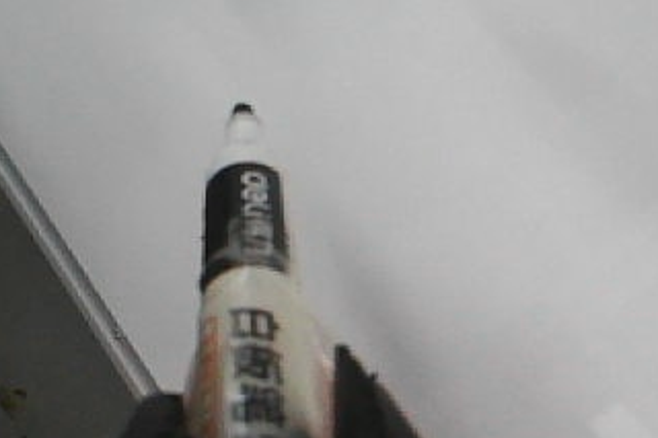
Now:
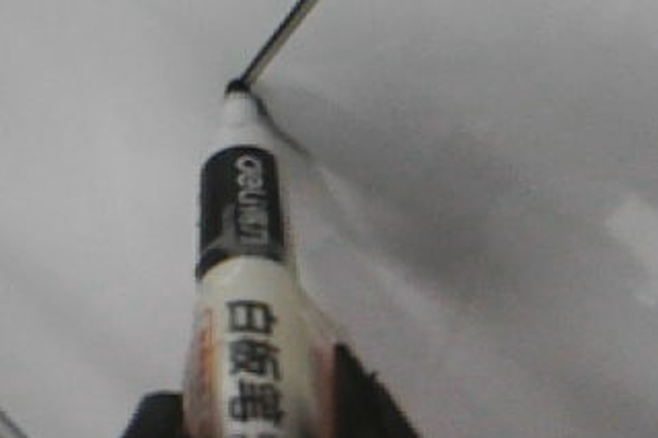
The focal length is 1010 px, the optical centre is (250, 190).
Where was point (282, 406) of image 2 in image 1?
on the gripper
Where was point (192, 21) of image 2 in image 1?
[524, 182]
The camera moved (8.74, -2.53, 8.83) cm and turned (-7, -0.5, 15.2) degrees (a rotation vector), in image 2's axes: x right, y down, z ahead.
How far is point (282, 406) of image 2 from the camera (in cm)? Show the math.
Same point in image 1: it moves with the camera, so can't triangulate
Estimated depth ≈ 10.6 cm
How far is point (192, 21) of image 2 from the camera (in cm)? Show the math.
Same point in image 1: (524, 182)
Lens distortion: small
Without the rotation = (524, 182) rotated by (7, 0.5, -15.2) degrees = (509, -15)
Shift in x = 509 − 192 = 317 px
Pixels from centre = 509 − 250 = 259 px
Depth = (focal length × move right − pixels from centre × move ahead) / shift = (1010 × 8.74 − 259 × 8.83) / 317 = (8827.4 − 2286.97) / 317 = 6540.43 / 317 = 20.6 cm
